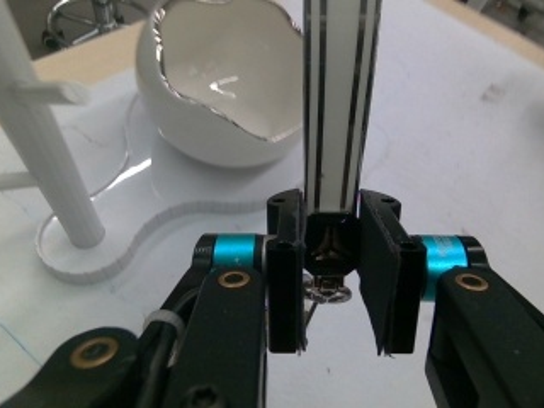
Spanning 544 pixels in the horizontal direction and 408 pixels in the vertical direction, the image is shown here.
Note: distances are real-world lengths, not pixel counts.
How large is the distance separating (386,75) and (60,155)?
389mm

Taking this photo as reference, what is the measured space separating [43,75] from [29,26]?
1.517m

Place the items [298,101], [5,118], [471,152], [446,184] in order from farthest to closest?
[471,152]
[446,184]
[298,101]
[5,118]

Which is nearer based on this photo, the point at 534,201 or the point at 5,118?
the point at 5,118

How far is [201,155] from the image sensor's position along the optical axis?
0.256 metres

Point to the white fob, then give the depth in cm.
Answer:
[339,94], 8.6 cm

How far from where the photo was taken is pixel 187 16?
254 mm

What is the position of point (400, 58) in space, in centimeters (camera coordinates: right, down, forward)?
(17.2, -19.4, 48.0)

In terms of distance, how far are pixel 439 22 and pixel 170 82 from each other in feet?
1.621

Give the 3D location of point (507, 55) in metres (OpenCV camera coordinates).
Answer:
(0.369, -0.233, 0.551)

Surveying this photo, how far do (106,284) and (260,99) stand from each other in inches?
7.05

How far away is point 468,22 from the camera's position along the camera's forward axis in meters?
0.610

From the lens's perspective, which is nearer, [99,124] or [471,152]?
[99,124]

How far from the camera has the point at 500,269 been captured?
0.305 meters

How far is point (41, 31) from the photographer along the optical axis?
4.979 ft

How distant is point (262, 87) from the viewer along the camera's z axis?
30.4 centimetres

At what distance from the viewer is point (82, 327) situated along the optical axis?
8.81 inches

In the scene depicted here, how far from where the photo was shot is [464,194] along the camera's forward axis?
351 mm
